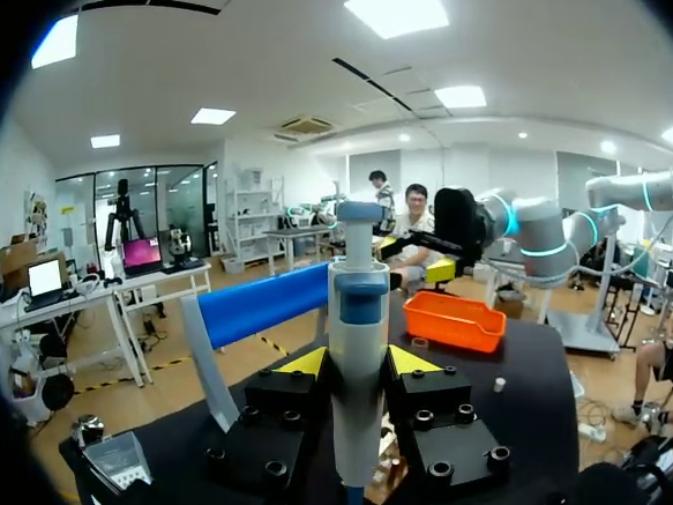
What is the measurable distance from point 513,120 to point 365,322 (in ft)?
13.435

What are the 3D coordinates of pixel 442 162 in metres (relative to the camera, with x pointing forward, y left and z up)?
(4.883, -2.355, 2.047)

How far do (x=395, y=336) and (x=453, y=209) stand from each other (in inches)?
17.31

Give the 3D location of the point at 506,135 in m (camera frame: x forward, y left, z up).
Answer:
(3.291, -3.027, 2.159)

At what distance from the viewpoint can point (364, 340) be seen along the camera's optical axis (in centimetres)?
9.1

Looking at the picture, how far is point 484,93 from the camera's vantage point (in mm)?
2164

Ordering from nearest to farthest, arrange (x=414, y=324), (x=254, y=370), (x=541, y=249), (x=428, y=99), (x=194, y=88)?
(x=541, y=249) < (x=414, y=324) < (x=254, y=370) < (x=194, y=88) < (x=428, y=99)

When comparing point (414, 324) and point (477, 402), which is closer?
point (477, 402)

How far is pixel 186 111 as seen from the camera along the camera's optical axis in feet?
8.372

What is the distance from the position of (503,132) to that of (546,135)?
2.727ft

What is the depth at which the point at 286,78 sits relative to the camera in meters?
2.199

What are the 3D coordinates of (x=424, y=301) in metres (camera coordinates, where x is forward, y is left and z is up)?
(0.754, -0.285, -0.159)

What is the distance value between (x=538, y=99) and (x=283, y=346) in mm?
4041

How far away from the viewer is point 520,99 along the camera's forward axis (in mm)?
2032

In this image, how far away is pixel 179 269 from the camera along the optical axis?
1519 millimetres

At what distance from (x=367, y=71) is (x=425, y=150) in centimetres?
348.7

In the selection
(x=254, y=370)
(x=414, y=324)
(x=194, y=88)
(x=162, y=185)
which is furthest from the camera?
(x=162, y=185)

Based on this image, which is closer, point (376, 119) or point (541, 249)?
point (541, 249)

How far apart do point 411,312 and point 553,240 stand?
42.1 centimetres

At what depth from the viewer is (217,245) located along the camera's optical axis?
17.390ft

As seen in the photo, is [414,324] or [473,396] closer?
[473,396]

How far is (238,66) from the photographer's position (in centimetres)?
177.7

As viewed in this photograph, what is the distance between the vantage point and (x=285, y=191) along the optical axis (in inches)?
213.10
